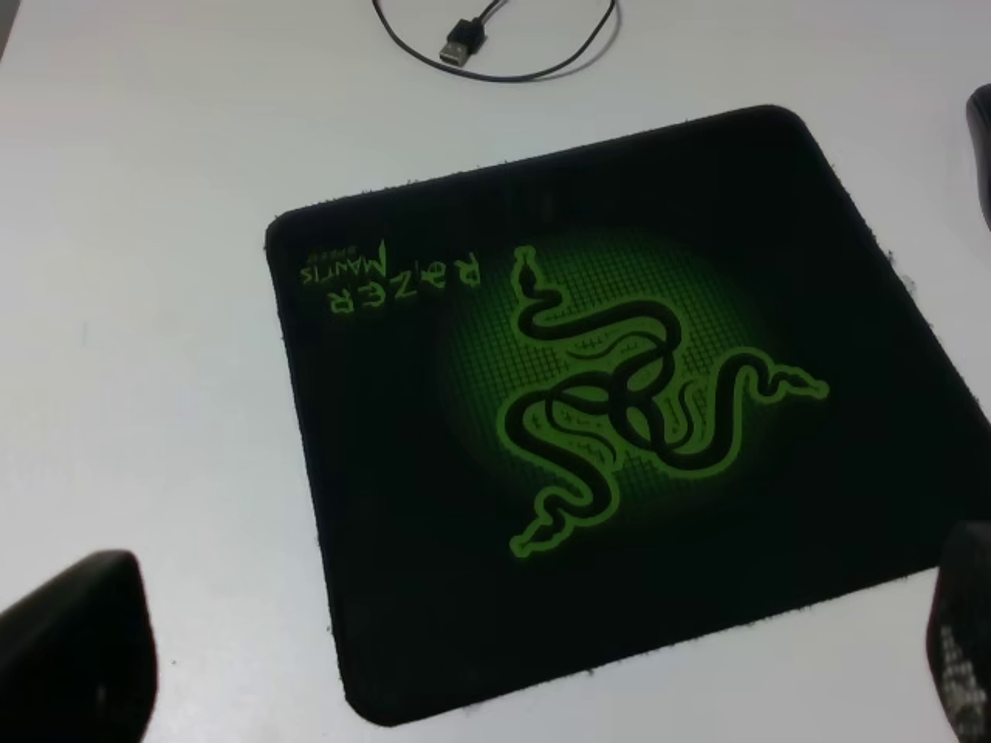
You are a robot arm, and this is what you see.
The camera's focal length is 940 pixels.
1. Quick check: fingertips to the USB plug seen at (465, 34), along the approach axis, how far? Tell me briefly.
445 mm forward.
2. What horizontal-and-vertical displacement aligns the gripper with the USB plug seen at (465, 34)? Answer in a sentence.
That's 22 mm to the left and 46 mm up.
